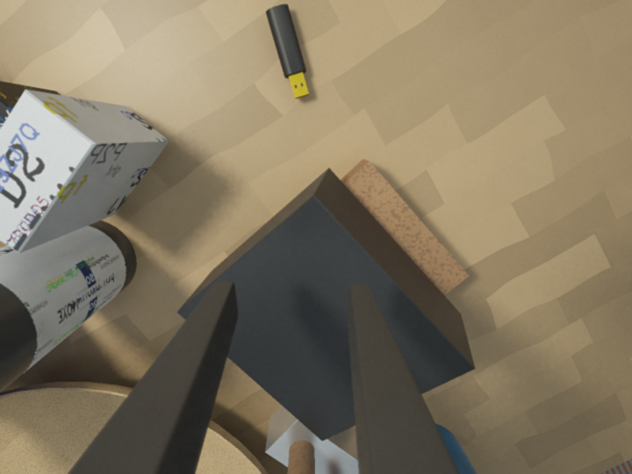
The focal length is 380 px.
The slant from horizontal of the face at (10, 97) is 90°.
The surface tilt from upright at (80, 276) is 0°.
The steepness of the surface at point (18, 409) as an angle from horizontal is 22°.
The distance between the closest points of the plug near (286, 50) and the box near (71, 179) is 7.7 cm.
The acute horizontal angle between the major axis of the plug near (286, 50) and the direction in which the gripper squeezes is 73°.
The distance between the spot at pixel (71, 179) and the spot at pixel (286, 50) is 12.4 cm.
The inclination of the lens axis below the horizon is 75°.
